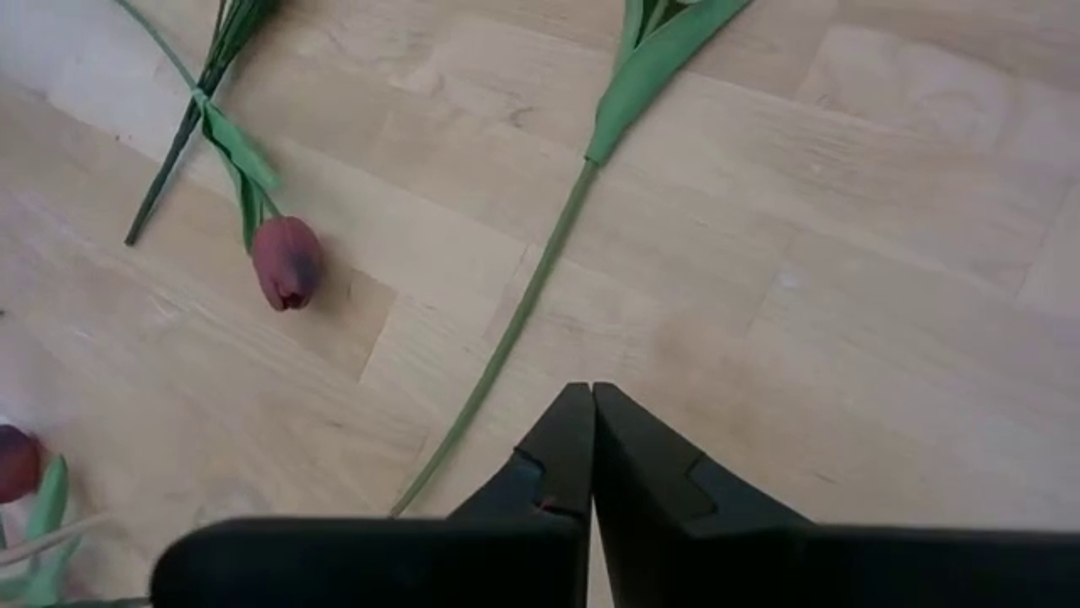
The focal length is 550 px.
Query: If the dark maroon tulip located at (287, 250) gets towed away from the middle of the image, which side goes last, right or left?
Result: Right
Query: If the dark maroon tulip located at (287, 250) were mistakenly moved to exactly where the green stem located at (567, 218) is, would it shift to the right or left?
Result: Right
